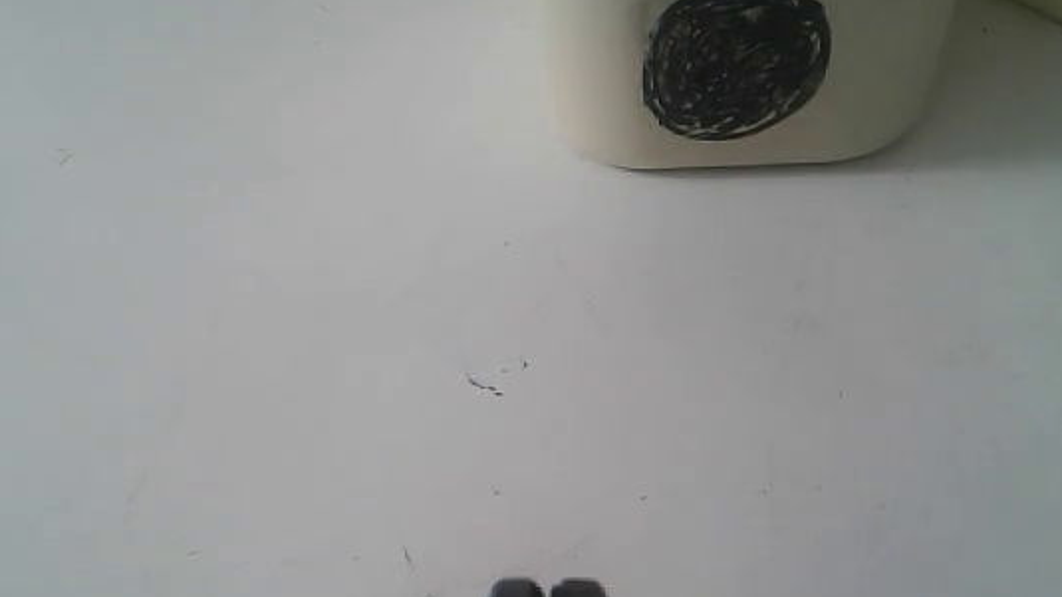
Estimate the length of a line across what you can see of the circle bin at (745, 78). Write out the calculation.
True size ~ 12.7 cm
Edges: (548, 63), (935, 63)
Size in pixels = 935 - 548 = 387 px
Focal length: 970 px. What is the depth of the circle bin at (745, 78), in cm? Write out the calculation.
Distance = focal length * true size / size in pixels = 970 * 12.7 / 387 = 31.8 cm
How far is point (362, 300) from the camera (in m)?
0.35
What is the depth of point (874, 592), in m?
0.26
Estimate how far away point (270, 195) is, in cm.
39.3
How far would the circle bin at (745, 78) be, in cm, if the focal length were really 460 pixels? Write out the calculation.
Distance = focal length * true size / size in pixels = 460 * 12.7 / 387 = 15.1 cm
